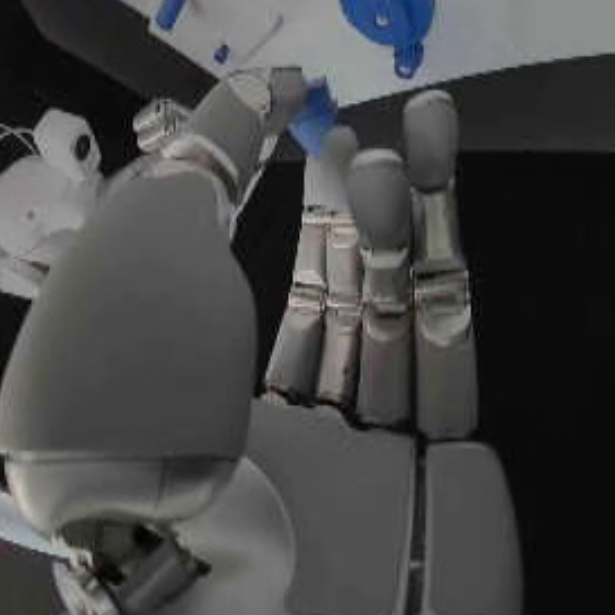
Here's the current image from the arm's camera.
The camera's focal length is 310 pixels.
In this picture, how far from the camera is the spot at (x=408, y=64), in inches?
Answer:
It's about 6.9 inches away.
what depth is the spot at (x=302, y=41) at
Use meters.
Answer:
About 0.223 meters from the camera.
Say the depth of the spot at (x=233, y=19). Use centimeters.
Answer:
The camera is 20.7 centimeters from the spot at (x=233, y=19).
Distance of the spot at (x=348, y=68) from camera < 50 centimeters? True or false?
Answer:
True
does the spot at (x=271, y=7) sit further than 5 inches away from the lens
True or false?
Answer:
True
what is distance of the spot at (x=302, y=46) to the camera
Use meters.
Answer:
About 0.228 meters from the camera.
